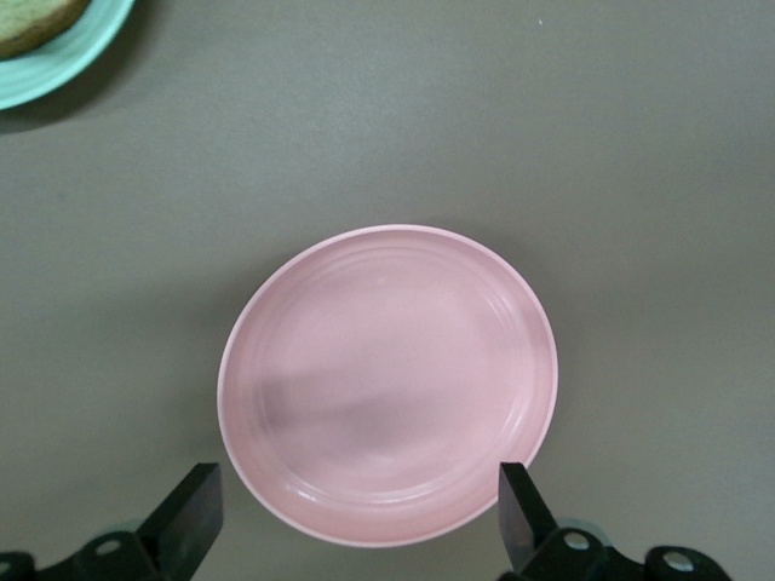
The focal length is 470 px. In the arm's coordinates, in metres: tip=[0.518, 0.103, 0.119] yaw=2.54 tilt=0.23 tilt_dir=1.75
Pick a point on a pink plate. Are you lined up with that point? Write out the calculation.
Pink plate: pixel (389, 366)
Where the gripper would land: (341, 350)
Gap right in the image ≈ 0.029 m
Gap up in the image ≈ -0.013 m
Image right, in the arm's axes = (cos(yaw), sin(yaw)) = (cos(2.54), sin(2.54)) = (-0.824, 0.566)
Image up, in the arm's axes = (-sin(yaw), cos(yaw)) = (-0.566, -0.824)
Move = gap right × image right + gap up × image up = 0.029 × (-0.824, 0.566) + (-0.013) × (-0.566, -0.824) = (-0.017, 0.027) m
Target = tip + move = (0.518, 0.103) + (-0.017, 0.027) = (0.501, 0.130) m
Distance to move = √((-0.017)² + 0.027²) = 0.032 m
Lined up (within 0.02 m)? 0.032 ≥ 0.02, so no
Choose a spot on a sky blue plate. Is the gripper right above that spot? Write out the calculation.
Sky blue plate: pixel (30, 75)
Where the gripper would land: (341, 350)
Gap right in the image ≈ -0.138 m
Gap up in the image ≈ 0.150 m
Image right, in the arm's axes = (cos(yaw), sin(yaw)) = (cos(2.54), sin(2.54)) = (-0.824, 0.566)
Image up, in the arm's axes = (-sin(yaw), cos(yaw)) = (-0.566, -0.824)
Move = gap right × image right + gap up × image up = -0.138 × (-0.824, 0.566) + 0.150 × (-0.566, -0.824) = (0.029, -0.202) m
Target = tip + move = (0.518, 0.103) + (0.029, -0.202) = (0.547, -0.099) m
Distance to move = √(0.029² + (-0.202)²) = 0.204 m
Lined up (within 0.02 m)? 0.204 ≥ 0.02, so no
